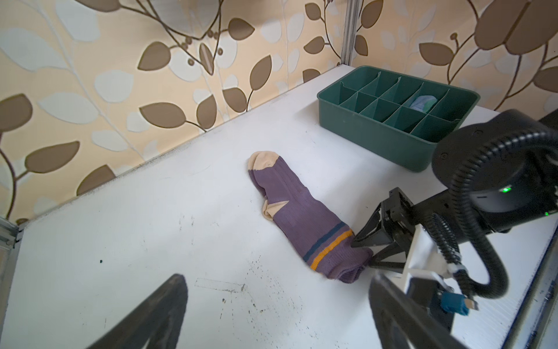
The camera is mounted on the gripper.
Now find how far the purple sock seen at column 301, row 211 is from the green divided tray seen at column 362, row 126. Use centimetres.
23.8 centimetres or so.
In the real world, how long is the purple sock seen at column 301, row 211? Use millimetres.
Somewhere around 322 millimetres.
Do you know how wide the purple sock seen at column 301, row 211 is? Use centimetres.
9.4 centimetres, roughly.
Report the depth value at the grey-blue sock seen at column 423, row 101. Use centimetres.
Its depth is about 48.4 centimetres.
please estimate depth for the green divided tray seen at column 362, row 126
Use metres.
Estimated at 0.452 metres.
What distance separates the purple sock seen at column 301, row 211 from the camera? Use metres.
The purple sock seen at column 301, row 211 sits about 0.383 metres away.
